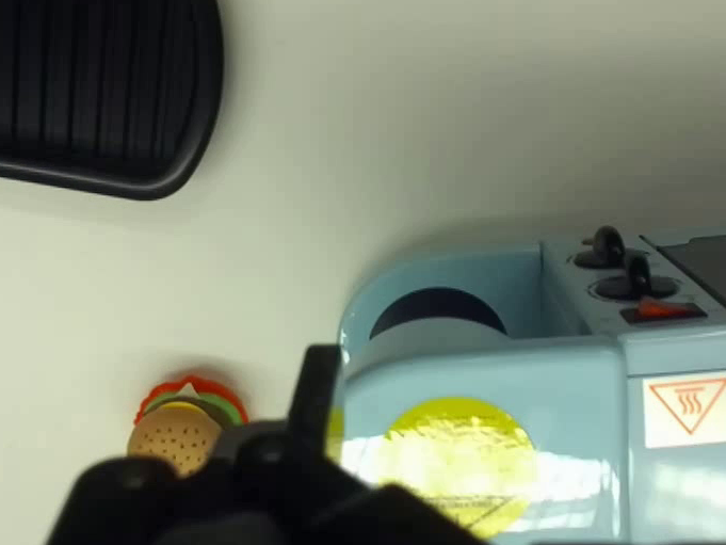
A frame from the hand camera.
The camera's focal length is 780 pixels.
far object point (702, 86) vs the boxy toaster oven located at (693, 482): Point (702, 86).
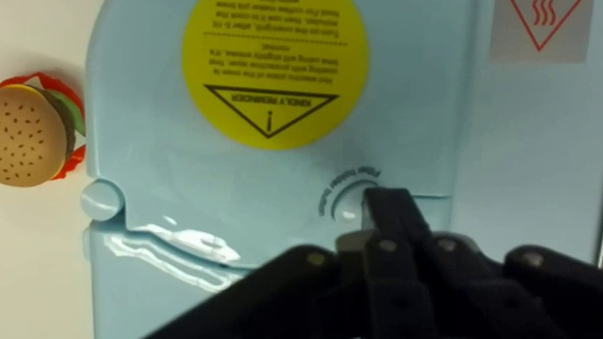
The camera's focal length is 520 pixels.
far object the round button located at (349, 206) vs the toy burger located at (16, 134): The toy burger.
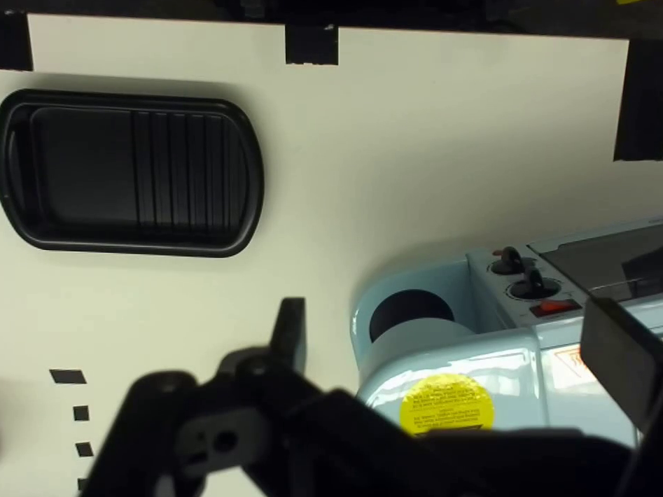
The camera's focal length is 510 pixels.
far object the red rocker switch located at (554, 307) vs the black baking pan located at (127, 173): The black baking pan.
